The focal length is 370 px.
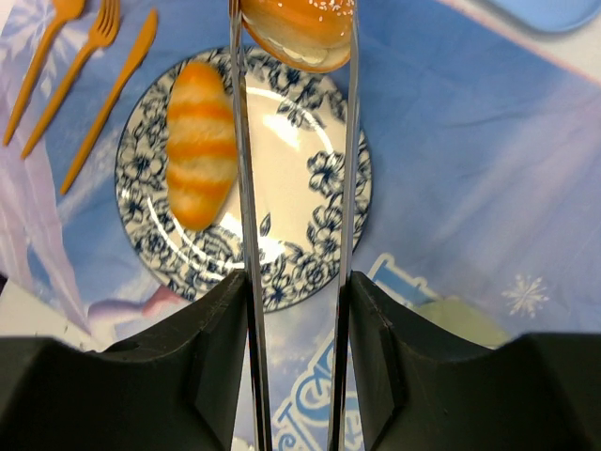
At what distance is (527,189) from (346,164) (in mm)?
140

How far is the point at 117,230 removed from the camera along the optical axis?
344 mm

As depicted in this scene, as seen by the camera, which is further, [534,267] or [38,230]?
[38,230]

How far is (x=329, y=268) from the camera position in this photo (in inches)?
11.59

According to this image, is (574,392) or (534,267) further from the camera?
(534,267)

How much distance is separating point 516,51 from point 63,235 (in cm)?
42.1

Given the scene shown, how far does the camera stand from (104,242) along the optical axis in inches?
13.66

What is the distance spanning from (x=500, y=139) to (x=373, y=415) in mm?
282

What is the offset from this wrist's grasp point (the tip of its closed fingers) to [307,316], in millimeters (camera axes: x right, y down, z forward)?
(9, 59, 171)

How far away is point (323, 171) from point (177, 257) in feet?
0.48

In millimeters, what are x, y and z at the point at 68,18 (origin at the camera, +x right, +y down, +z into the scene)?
(-204, -183, 326)

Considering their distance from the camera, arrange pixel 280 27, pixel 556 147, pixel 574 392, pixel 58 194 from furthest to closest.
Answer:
pixel 58 194
pixel 556 147
pixel 280 27
pixel 574 392

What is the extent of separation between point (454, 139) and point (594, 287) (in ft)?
0.51

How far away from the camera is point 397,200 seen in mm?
297

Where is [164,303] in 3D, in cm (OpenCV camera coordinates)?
(-12.3, 7.4, 34.4)

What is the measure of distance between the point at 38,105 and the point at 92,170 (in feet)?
0.27

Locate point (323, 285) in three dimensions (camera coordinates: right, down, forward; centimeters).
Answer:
(2.1, 4.8, 29.2)

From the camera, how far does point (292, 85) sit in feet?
0.96

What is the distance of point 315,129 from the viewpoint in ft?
0.97

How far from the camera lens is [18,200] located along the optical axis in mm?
357

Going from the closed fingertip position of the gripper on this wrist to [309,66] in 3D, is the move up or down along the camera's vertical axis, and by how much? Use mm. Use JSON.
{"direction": "up", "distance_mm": 108}

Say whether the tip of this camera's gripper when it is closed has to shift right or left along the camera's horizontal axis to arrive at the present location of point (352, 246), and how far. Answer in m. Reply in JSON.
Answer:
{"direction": "right", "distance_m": 0.043}

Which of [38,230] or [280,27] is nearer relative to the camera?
[280,27]

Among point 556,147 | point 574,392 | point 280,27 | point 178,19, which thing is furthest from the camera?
point 178,19

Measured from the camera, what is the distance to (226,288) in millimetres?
111

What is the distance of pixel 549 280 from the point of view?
0.935 ft

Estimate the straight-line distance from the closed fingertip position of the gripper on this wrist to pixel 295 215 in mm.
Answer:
161
